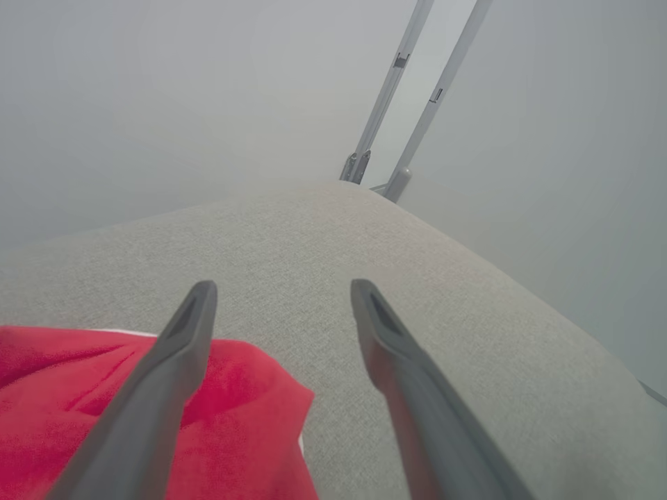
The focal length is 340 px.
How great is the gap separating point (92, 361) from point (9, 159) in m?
0.389

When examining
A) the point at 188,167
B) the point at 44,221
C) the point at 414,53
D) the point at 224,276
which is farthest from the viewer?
the point at 414,53

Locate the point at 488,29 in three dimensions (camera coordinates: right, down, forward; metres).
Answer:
(0.342, -0.487, 0.777)

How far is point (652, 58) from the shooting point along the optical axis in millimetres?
632

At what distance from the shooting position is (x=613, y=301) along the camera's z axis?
77.4 centimetres

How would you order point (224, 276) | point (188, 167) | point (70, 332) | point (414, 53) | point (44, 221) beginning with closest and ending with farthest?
point (70, 332)
point (224, 276)
point (44, 221)
point (188, 167)
point (414, 53)

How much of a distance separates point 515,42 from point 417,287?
2.246ft

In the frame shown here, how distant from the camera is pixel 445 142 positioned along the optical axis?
89.7 cm

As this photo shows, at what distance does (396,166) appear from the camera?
0.994 meters

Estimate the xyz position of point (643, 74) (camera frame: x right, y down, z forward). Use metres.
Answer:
(0.556, -0.315, 0.647)

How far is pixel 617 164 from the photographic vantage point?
70.7 cm

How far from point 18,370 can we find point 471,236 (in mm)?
917

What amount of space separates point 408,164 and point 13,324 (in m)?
0.926

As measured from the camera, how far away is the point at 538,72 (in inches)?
29.28

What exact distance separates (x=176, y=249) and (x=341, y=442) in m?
0.194

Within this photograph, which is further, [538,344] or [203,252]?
[538,344]

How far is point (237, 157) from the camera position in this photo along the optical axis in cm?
68.3

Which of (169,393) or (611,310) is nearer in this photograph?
(169,393)

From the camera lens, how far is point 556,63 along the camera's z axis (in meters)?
0.723

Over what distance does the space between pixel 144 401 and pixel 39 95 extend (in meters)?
0.494

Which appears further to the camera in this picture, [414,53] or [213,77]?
[414,53]

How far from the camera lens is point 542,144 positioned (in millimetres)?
771

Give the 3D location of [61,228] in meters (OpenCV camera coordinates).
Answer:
(-0.433, -0.033, 0.495)
